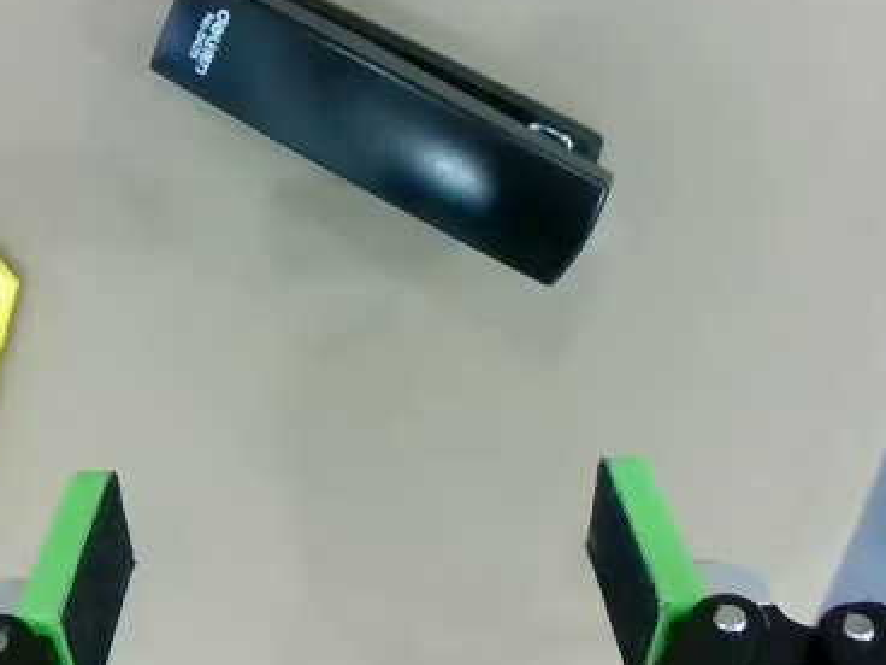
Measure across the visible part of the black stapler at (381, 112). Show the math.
Physical size ≈ 10.8 cm
Opposite edges: (172, 8), (596, 220)
Size in the image = √((596 - 172)² + (220 - 8)²) = 474 px
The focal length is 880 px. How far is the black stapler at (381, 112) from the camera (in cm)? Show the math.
Depth = focal length · physical size / size in the image = 880 · 10.8 / 474 = 20.1 cm
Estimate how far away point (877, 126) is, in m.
0.232
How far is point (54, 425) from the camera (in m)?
0.282
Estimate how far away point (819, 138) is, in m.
0.235
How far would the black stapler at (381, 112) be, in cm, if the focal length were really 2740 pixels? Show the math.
Depth = focal length · physical size / size in the image = 2740 · 10.8 / 474 = 62.4 cm
